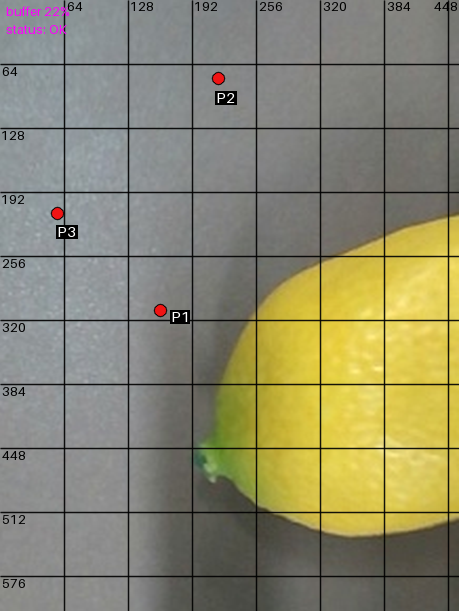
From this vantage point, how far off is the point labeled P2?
around 20.8 centimetres
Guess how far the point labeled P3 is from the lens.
around 20.1 centimetres
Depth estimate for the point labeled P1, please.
around 20.2 centimetres
